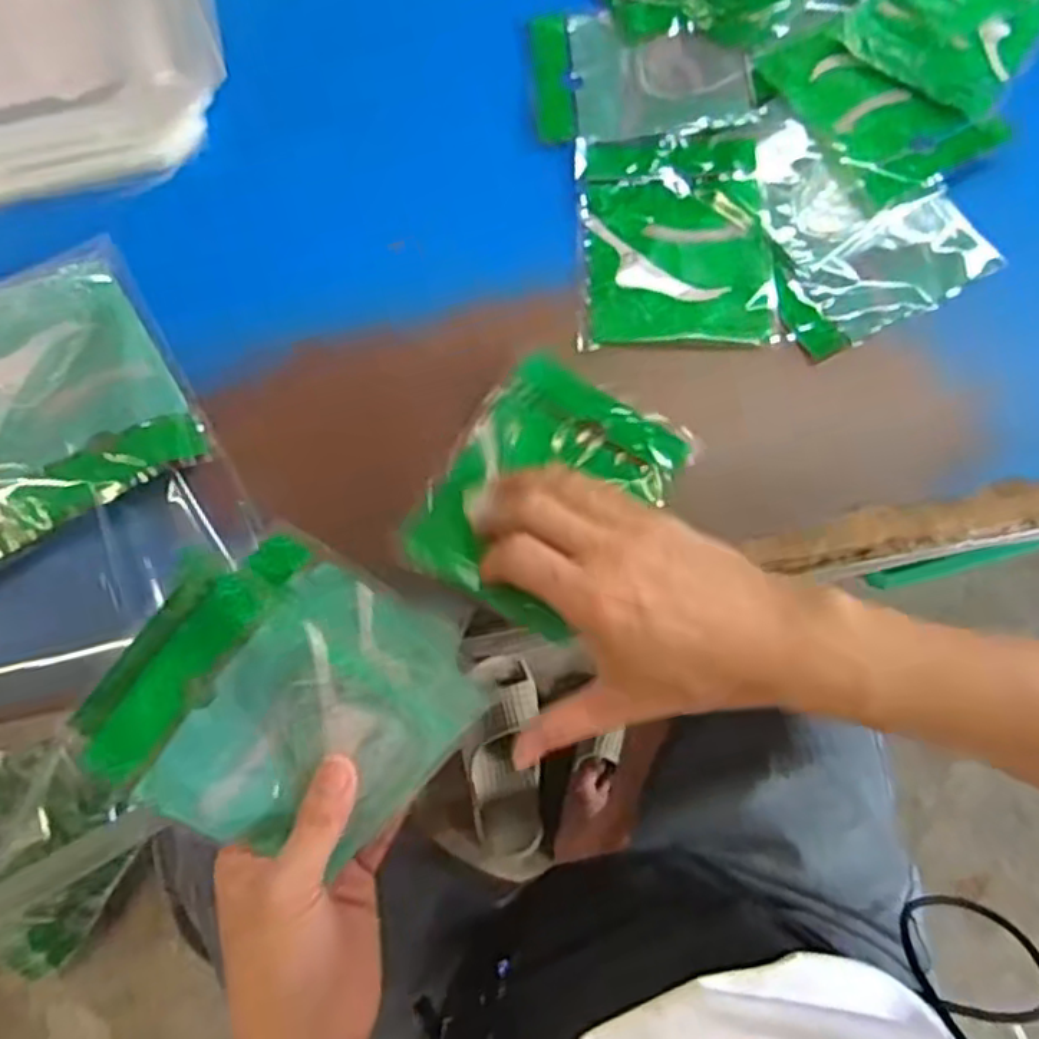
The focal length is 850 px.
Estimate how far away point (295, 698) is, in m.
0.380
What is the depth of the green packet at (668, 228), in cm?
49.9
